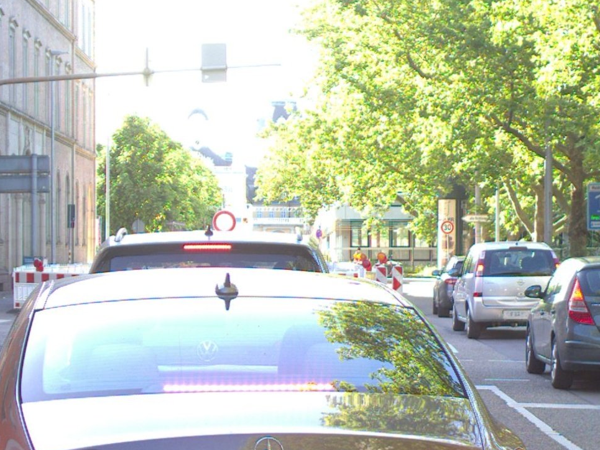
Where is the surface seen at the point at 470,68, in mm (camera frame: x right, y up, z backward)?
(5485, 5007, -68597)

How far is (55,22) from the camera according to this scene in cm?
7397

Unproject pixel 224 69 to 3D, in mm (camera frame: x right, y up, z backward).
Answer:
(-1698, 3478, -48077)

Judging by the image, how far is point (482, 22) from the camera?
6528cm

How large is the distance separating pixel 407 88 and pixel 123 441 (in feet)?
218

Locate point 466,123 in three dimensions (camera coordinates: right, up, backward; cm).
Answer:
(625, 379, -8007)

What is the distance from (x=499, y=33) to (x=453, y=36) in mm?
6337

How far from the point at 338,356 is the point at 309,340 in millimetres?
120

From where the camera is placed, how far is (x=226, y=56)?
158ft

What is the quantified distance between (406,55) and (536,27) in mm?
19540

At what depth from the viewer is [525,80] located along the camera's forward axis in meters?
65.9

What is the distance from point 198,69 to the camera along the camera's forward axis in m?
47.9

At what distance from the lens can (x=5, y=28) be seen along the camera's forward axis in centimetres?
6284

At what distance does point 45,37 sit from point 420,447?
222 feet

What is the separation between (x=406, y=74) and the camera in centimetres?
7400

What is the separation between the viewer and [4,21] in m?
62.8

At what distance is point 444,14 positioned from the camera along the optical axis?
6710cm
